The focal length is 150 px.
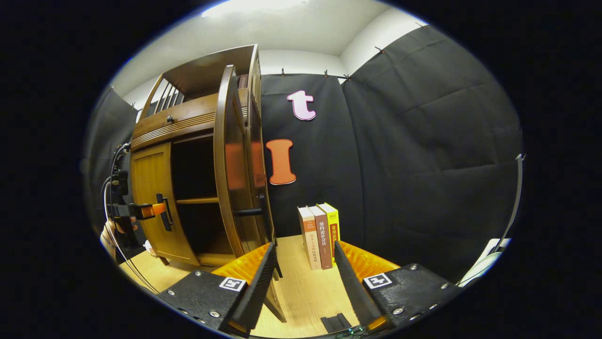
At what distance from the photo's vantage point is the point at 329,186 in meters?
0.962

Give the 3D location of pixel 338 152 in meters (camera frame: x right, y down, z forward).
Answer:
(0.242, -0.158, 0.984)

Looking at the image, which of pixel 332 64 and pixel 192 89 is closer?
pixel 192 89

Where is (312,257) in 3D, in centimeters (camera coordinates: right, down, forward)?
(3.9, 35.3, 47.5)

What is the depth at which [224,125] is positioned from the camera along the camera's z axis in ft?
0.403

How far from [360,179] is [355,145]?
0.900 feet

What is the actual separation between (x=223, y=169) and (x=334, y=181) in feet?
2.931

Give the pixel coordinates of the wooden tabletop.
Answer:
[301,292]

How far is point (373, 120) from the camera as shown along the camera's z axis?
0.871m

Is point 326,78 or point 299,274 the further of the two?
point 326,78

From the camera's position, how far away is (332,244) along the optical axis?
47.4 cm

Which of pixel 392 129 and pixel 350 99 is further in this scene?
pixel 350 99

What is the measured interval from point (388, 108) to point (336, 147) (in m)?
0.463

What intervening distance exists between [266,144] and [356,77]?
97.3 cm

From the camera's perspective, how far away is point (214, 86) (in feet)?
2.404

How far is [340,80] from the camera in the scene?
44.63 inches

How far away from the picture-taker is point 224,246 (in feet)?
1.758

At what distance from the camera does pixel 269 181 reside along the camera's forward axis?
0.905 m
